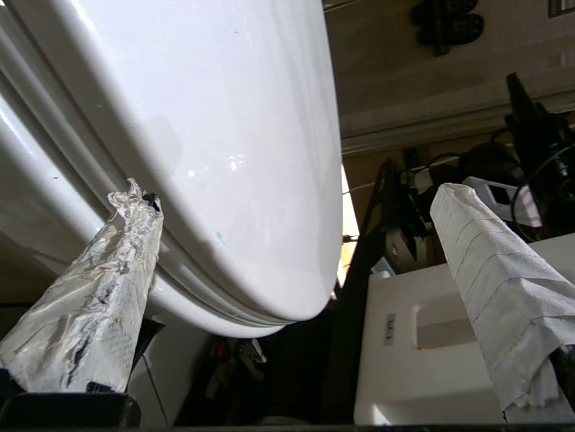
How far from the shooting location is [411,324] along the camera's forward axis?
399 mm

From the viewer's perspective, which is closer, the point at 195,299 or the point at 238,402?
the point at 195,299

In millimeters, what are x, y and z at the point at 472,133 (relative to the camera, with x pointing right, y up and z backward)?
(548, 245, -1194)

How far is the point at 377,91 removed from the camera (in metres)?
1.705

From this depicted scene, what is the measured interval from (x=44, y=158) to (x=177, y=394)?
38.4cm

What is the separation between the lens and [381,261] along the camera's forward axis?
0.484m

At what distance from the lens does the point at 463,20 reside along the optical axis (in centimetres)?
150.9

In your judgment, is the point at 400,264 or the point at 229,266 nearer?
the point at 229,266

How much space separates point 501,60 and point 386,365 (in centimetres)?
153.5

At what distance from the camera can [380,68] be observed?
1.668m

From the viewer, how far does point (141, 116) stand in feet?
0.416

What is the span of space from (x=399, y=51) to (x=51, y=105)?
171.8cm

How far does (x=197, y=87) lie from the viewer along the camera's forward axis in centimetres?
16.3

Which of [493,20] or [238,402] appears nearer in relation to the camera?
[238,402]

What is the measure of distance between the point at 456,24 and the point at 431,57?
13.7cm

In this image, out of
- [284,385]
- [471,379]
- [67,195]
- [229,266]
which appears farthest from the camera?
[284,385]

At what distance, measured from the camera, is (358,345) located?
0.411 meters

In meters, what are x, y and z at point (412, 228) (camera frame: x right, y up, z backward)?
(0.202, -0.020, -0.643)

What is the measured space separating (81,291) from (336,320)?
38.6 centimetres

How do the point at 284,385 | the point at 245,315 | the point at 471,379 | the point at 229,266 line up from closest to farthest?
the point at 229,266 → the point at 245,315 → the point at 471,379 → the point at 284,385

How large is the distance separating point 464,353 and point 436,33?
151.9 cm

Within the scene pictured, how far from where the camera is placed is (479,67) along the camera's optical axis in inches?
61.21

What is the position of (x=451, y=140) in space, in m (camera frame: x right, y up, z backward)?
(0.498, 0.231, -1.224)
